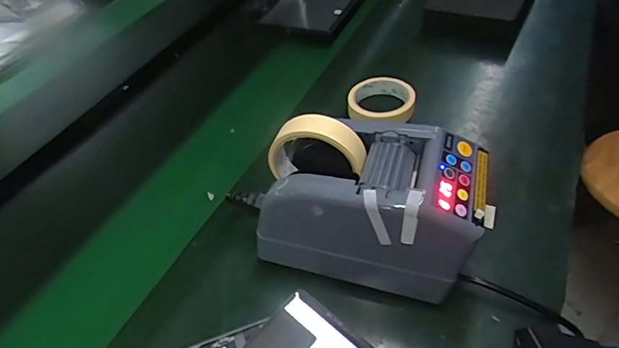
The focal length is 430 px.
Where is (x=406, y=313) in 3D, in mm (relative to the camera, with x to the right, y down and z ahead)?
(96, 138, 423)

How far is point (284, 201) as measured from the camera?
1.303ft

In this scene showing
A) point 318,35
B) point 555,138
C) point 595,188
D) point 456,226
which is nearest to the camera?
point 456,226

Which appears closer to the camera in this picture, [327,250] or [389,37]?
[327,250]

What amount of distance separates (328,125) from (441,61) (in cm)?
50.1

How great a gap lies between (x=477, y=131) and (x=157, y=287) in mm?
457

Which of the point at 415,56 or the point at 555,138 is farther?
the point at 415,56

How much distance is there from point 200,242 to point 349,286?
18.5 centimetres

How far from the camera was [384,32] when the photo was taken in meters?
0.861

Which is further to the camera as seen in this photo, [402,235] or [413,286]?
[413,286]

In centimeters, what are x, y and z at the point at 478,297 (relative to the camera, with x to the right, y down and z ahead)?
(17.1, 12.5, 43.5)

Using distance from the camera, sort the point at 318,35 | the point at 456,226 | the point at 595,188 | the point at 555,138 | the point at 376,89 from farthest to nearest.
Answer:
the point at 595,188, the point at 318,35, the point at 376,89, the point at 555,138, the point at 456,226

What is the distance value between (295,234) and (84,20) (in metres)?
0.954

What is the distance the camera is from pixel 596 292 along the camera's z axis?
111.0 centimetres

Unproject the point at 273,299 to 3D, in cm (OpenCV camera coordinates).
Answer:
(-3.6, 12.9, 43.9)

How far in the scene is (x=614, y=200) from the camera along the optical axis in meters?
0.835

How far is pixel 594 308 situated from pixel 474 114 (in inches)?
32.18

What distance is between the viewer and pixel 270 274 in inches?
17.95

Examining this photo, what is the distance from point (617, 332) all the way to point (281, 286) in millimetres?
1081

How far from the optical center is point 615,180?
0.864 m

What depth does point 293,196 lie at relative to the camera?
388mm

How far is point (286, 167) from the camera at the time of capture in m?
0.437

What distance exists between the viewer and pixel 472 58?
2.451 feet
